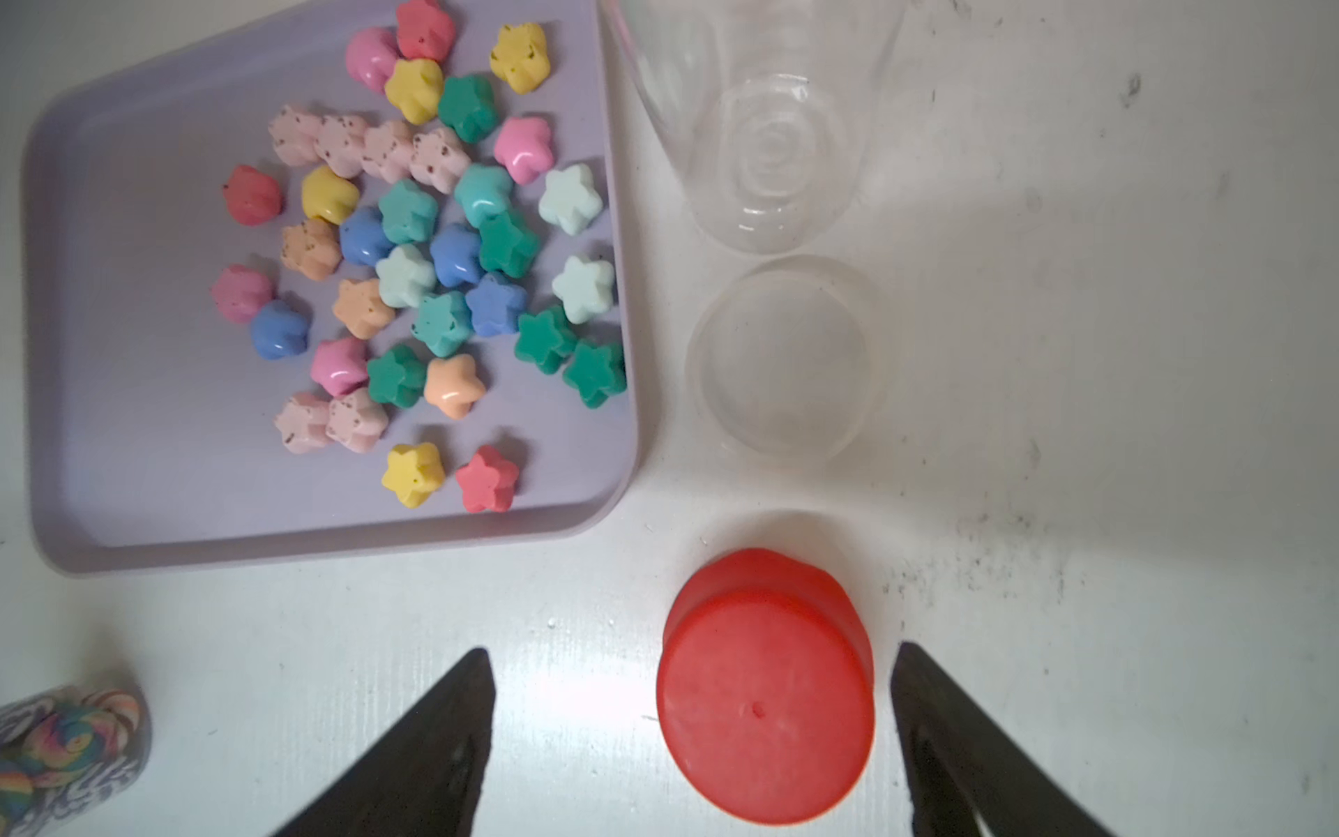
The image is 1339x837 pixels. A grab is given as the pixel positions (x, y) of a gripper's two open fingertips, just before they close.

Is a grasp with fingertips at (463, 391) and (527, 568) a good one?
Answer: No

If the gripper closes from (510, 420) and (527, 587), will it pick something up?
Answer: No

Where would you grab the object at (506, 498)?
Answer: [[487, 415], [499, 540]]

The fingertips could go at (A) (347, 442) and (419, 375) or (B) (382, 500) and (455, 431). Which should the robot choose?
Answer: B

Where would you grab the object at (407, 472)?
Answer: [[392, 505], [452, 435]]

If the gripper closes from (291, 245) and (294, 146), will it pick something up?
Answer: No

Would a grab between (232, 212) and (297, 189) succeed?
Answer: Yes

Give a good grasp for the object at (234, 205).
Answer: [[263, 248], [265, 151]]

